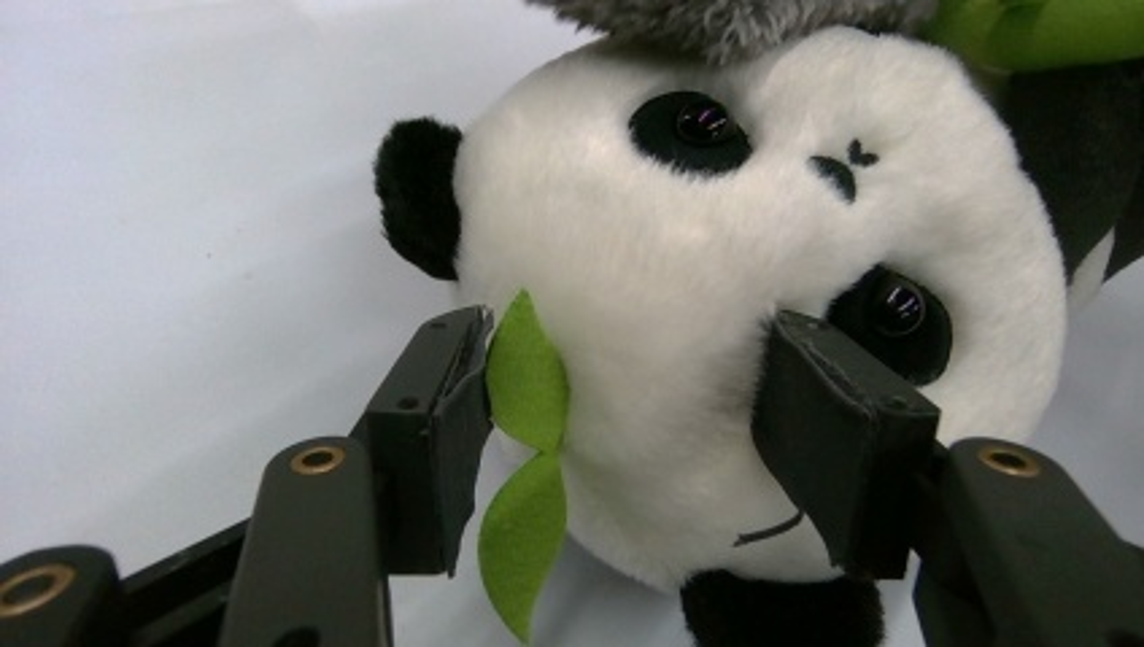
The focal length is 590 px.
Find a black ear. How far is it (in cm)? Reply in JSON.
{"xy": [414, 163], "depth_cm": 11.0}
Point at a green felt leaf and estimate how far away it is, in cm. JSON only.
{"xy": [527, 518], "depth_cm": 10.2}
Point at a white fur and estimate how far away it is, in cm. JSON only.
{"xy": [662, 257], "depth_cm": 10.7}
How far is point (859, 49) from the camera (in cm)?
11.0
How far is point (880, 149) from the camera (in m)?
0.108
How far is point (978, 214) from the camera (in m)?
0.108
